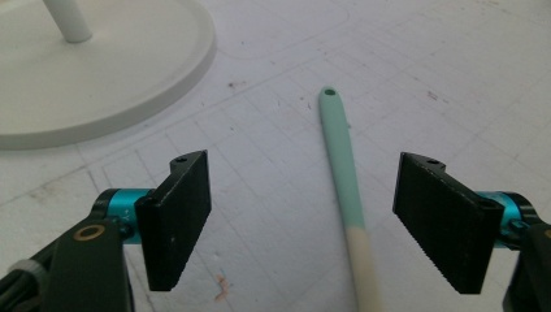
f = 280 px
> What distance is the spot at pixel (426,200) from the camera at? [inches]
3.3 inches
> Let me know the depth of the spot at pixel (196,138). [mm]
172 millimetres
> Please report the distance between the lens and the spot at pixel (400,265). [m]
0.127 metres
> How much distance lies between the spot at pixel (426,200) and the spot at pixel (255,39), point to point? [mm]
209 millimetres
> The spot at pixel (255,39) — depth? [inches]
9.7 inches
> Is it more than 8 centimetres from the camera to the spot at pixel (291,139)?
yes
